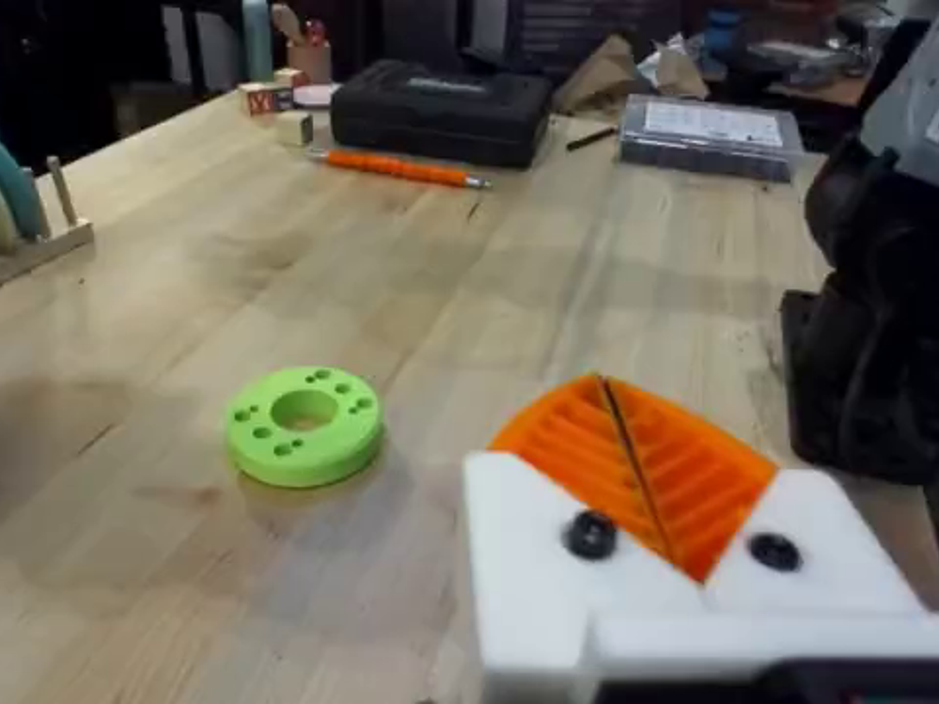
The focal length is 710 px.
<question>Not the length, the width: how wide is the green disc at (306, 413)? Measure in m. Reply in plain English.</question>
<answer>About 0.084 metres across.</answer>
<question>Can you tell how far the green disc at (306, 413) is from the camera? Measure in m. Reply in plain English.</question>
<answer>The green disc at (306, 413) sits about 0.420 metres away.</answer>
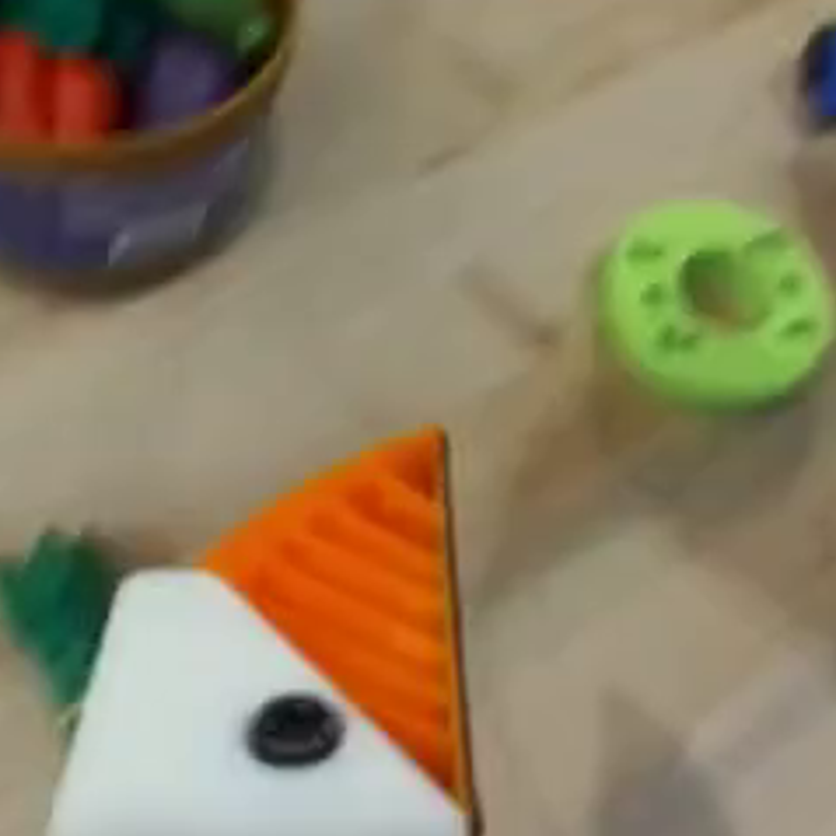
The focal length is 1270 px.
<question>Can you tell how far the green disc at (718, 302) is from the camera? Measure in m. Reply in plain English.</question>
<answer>The green disc at (718, 302) sits about 0.493 metres away.</answer>
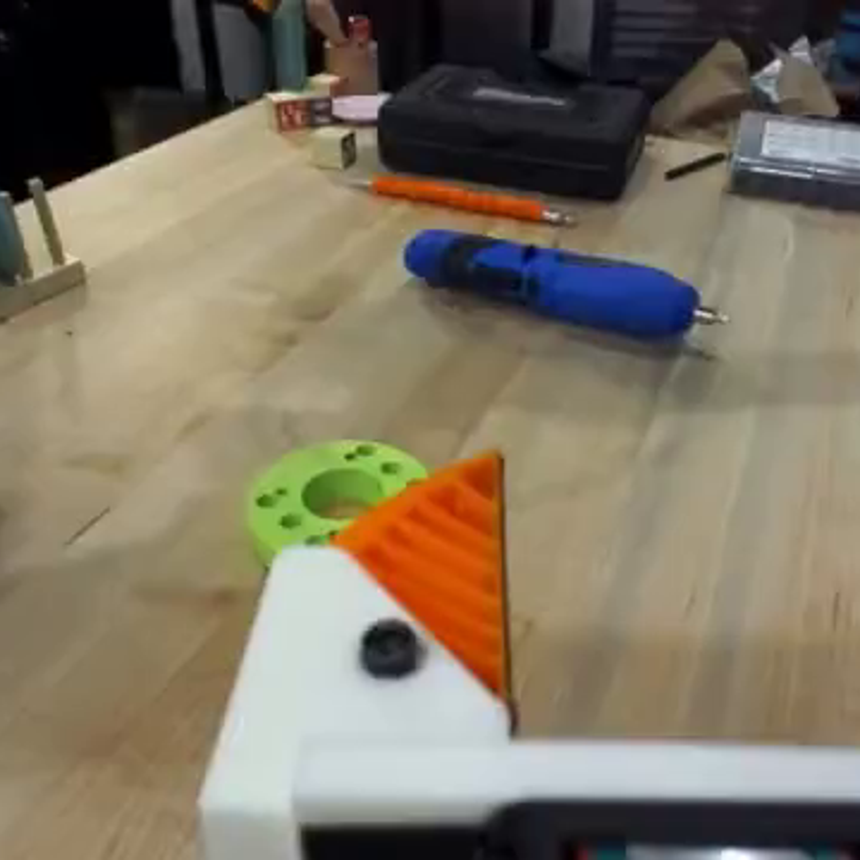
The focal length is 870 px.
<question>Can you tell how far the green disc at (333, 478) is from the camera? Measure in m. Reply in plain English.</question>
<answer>The green disc at (333, 478) sits about 0.416 metres away.</answer>
